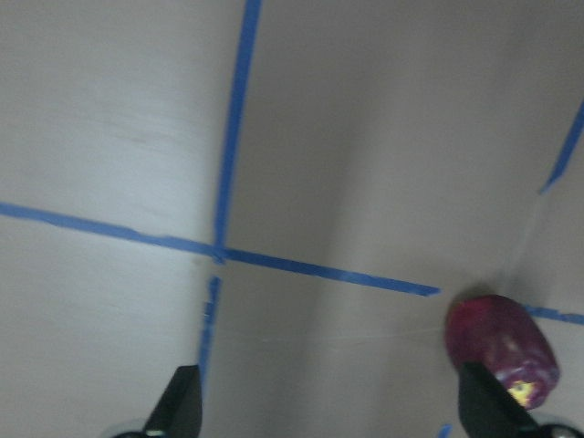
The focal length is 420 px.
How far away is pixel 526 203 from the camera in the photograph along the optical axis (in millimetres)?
327

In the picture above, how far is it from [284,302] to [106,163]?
173 mm

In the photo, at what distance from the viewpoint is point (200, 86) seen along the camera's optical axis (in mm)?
288

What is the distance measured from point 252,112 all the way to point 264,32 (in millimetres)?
52

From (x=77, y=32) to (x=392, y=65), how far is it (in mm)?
208

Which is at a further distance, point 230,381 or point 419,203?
point 230,381

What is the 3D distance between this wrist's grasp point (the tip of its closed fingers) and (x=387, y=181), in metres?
0.188

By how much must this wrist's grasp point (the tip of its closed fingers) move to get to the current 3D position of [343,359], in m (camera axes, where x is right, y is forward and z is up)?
(0.031, 0.212, -0.064)

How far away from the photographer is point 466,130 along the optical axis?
0.306m

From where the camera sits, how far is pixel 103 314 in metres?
0.347

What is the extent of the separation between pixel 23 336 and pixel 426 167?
0.353 m

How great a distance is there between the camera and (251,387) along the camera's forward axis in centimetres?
38.0

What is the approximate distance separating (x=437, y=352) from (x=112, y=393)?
0.291 m

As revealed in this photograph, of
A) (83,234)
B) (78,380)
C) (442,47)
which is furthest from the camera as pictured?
(78,380)

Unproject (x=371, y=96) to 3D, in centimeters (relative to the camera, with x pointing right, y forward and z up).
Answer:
(5.4, 29.4, 8.7)

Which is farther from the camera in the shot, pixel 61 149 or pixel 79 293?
pixel 79 293

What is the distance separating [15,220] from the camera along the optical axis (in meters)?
0.315

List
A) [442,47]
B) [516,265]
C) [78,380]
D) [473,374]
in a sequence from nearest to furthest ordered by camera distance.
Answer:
[473,374] → [442,47] → [516,265] → [78,380]

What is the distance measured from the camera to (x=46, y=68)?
28.0cm

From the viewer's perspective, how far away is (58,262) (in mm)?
329

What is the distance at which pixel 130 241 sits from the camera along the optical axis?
0.325 meters

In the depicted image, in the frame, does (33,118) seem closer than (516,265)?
Yes

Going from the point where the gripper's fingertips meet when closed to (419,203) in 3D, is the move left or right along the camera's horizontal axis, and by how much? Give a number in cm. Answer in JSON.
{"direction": "right", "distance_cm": 8.3}

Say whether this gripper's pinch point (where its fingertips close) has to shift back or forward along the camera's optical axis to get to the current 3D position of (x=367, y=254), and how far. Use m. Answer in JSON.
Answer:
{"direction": "forward", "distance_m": 0.177}

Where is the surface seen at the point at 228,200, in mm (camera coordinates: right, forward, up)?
(-49, 317, 15)

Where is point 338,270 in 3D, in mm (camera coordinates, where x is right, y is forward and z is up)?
(36, 342, -40)

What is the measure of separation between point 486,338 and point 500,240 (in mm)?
79
